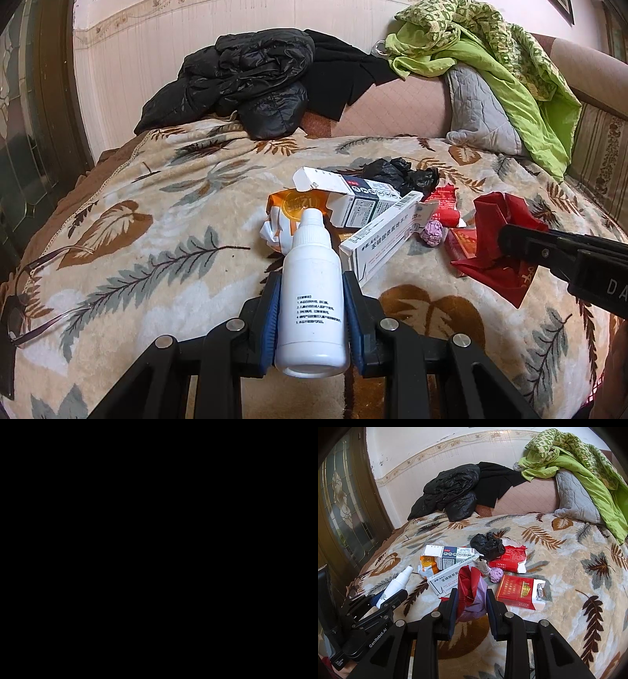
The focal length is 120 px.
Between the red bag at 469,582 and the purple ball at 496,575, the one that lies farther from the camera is the purple ball.
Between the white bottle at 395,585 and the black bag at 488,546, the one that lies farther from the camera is the black bag.
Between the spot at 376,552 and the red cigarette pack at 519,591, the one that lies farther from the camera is the spot at 376,552.
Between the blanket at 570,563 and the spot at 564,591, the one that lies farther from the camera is the blanket at 570,563.
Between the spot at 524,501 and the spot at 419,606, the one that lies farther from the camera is the spot at 524,501.
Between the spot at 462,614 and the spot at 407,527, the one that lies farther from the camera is the spot at 407,527.
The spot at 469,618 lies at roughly 11.0 cm from the camera.
